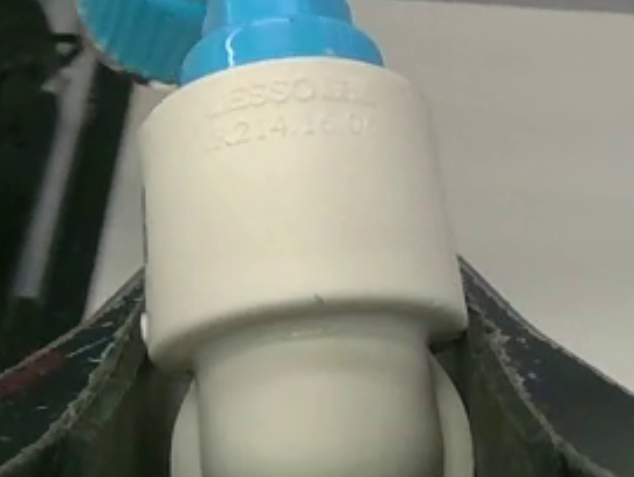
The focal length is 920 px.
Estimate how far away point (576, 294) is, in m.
0.506
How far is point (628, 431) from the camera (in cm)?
7.5
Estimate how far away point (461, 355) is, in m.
0.108
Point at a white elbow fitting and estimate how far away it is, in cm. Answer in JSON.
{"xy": [301, 247], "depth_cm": 9.8}
